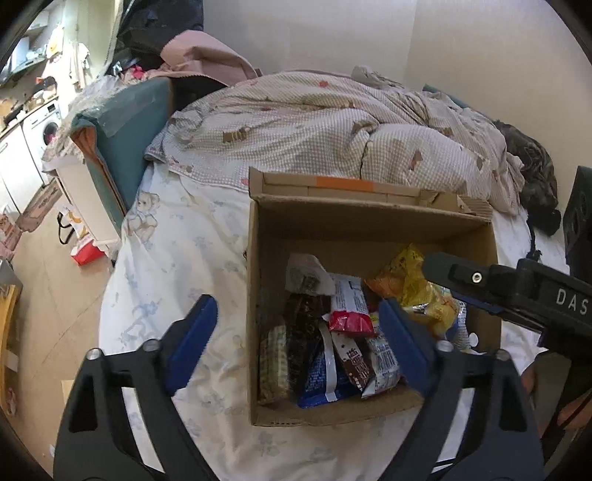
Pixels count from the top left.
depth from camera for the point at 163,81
48.0 cm
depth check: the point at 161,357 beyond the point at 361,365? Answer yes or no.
no
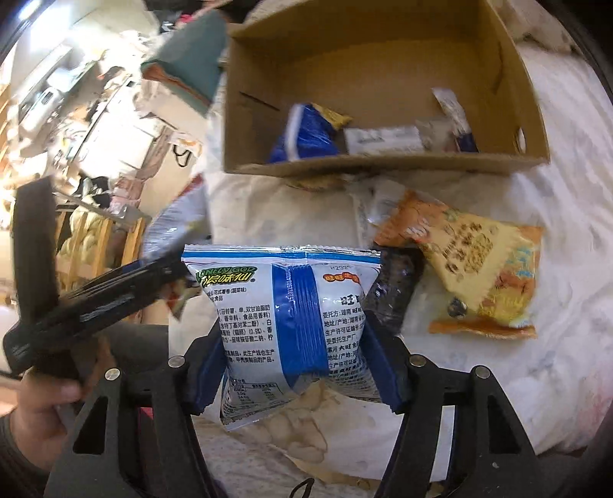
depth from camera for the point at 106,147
164.4 cm
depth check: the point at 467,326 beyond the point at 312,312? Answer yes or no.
yes
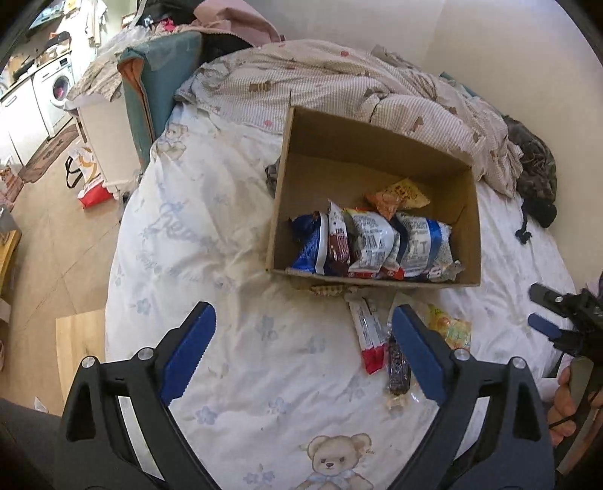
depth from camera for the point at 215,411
17.7 cm
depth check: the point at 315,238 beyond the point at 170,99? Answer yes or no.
no
